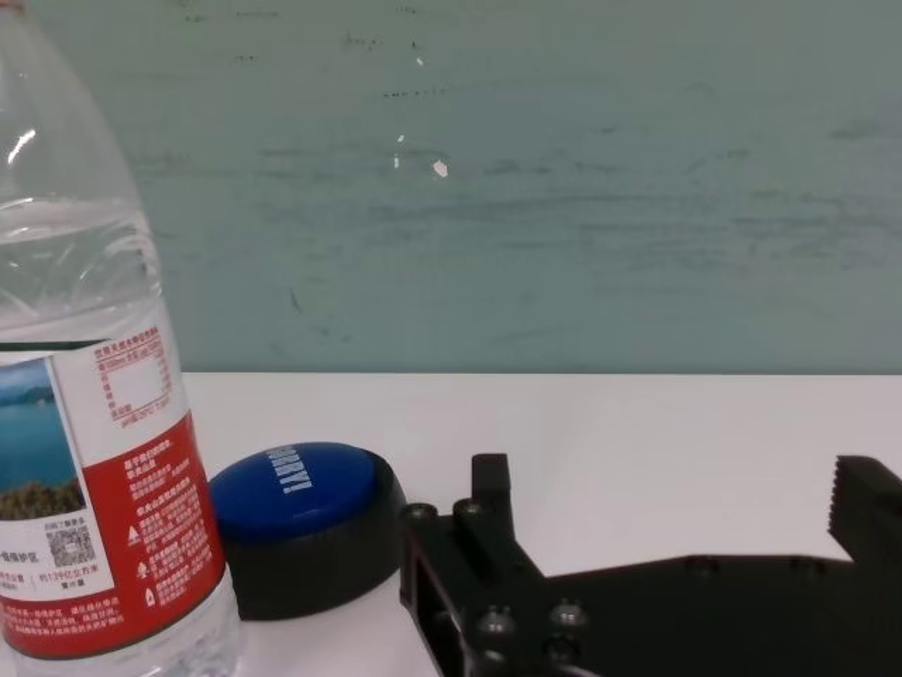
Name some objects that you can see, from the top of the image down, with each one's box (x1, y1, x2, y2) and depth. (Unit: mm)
- clear plastic water bottle: [0, 0, 240, 677]; 223 mm
- blue push button: [210, 443, 376, 543]; 303 mm

